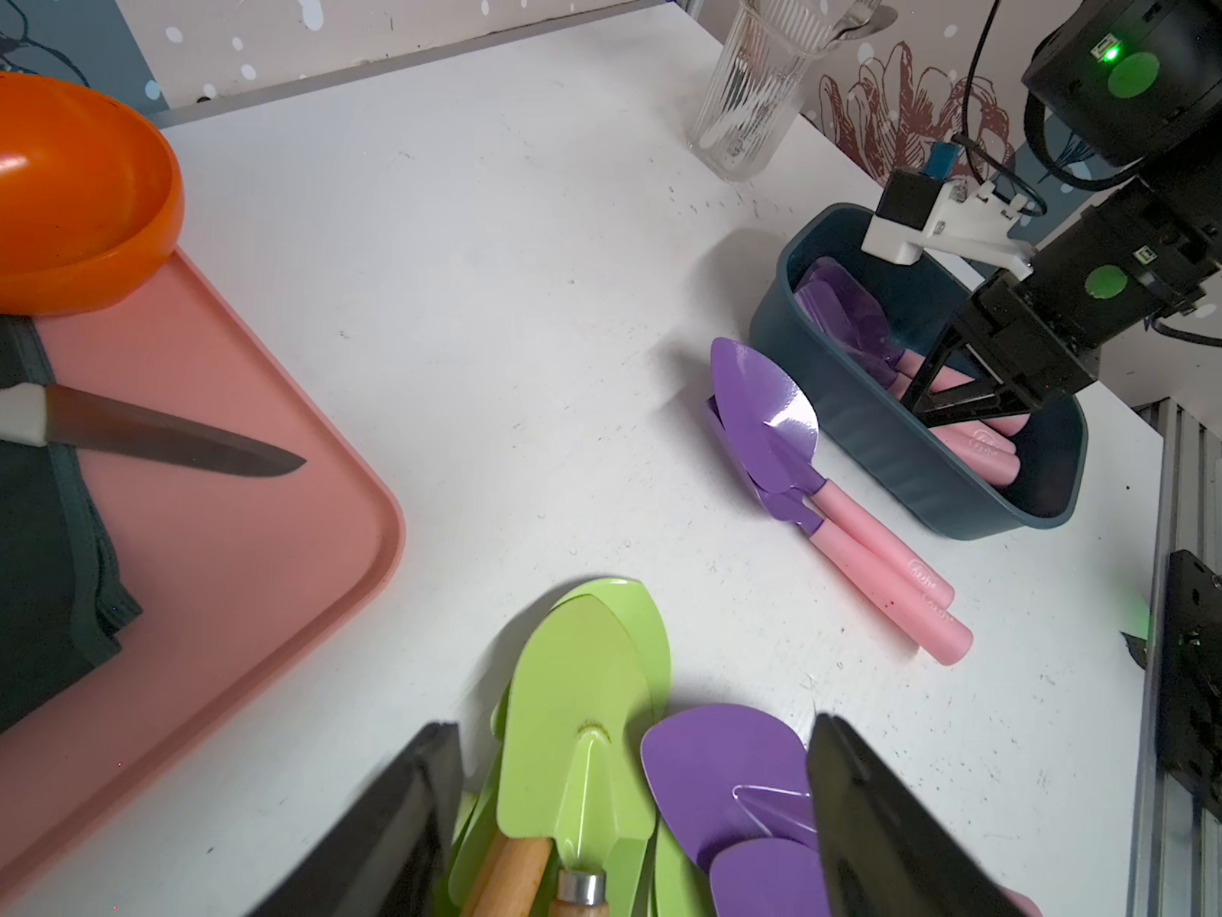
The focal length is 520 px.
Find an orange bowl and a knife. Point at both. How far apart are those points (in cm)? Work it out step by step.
Orange bowl: at (46, 179), depth ≈ 23.8 cm
Knife: at (37, 415), depth ≈ 21.3 cm
Offset in the image plane ≈ 10.7 cm
Depth offset = 23.8 - 21.3 = 2.5 cm
Distance = √(offset in the image plane² + depth offset²) = √(10.7² + 2.5²) = 11.0 cm
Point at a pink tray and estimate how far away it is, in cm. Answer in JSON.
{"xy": [250, 558], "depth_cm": 22.6}
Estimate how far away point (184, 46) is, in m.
0.333
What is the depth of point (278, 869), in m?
0.188
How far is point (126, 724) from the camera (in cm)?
19.0
